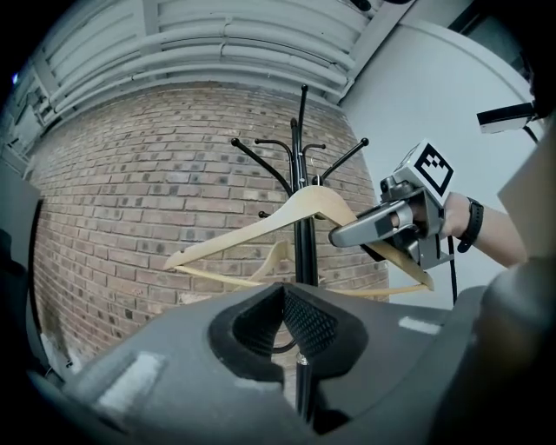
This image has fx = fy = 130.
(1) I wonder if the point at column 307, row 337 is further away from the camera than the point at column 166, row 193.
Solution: No
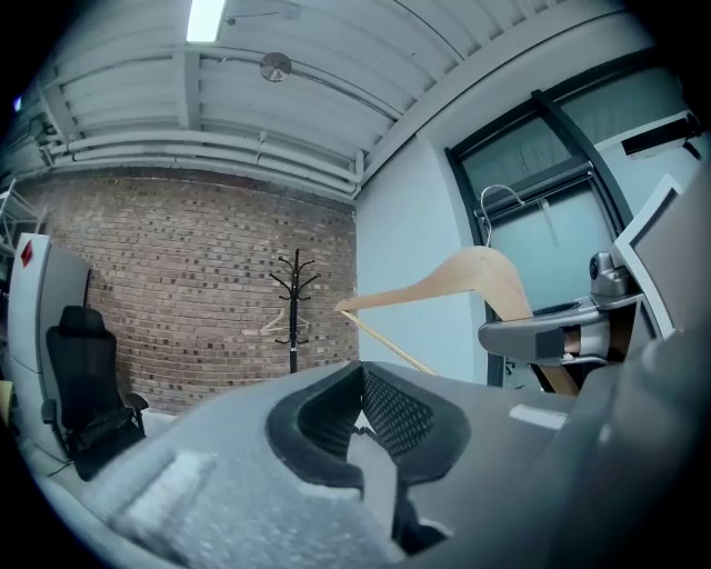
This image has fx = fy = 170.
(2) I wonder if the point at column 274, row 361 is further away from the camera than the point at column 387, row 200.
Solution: No
